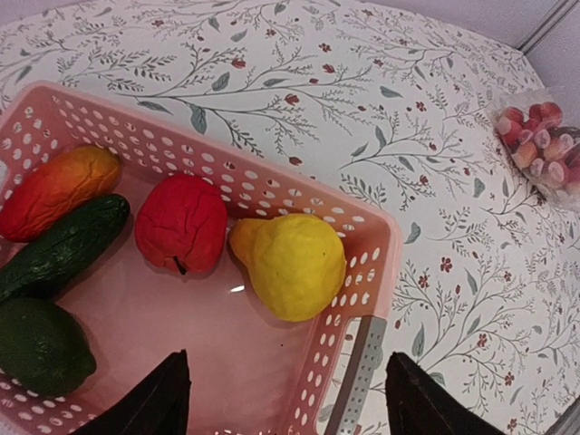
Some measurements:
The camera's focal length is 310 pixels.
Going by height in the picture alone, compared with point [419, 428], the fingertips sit higher.
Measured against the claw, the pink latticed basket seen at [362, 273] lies right.
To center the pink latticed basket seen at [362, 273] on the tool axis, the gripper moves 1.9 inches right and 1.3 inches down.
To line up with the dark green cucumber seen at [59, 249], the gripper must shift left.
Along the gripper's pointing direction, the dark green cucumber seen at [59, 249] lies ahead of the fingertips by 3.3 inches.
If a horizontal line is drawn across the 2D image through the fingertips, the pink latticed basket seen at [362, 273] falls above it.
